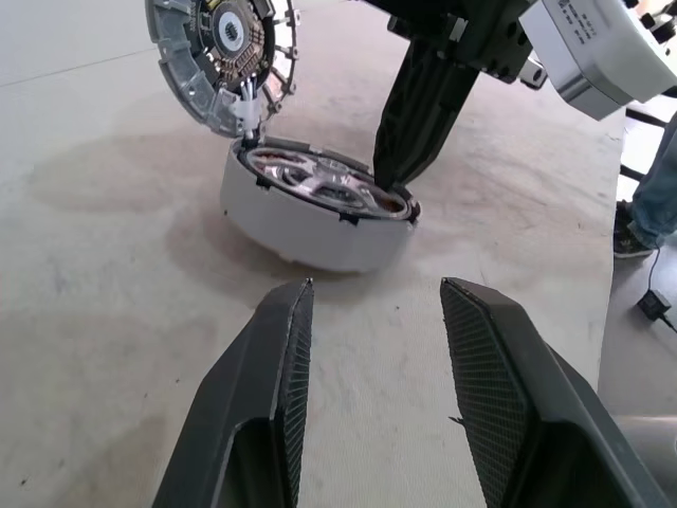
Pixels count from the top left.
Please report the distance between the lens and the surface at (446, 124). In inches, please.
About 8 in
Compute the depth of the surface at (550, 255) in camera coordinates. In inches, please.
About 10 in
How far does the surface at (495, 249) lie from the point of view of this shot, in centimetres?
About 25 cm
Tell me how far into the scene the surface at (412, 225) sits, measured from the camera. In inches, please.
About 8 in
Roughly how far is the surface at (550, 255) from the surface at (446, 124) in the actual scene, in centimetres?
About 11 cm
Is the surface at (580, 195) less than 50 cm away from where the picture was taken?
Yes
